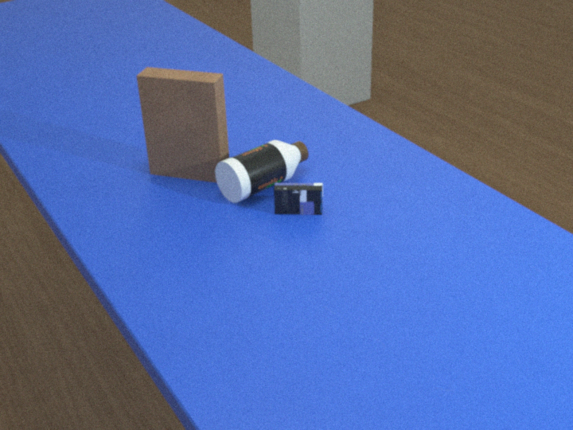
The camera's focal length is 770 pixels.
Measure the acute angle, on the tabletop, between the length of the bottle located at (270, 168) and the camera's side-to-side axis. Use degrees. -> 41
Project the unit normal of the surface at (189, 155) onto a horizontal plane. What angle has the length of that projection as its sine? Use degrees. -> 90
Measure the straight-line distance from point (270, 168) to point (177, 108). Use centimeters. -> 15.1
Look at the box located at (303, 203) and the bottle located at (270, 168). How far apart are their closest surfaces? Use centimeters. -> 2.7
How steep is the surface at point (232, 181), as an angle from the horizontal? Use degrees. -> 90
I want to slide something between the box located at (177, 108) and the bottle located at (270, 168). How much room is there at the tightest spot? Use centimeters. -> 1.5
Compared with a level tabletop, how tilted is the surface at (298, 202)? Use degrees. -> 90
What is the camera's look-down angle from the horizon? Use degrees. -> 32
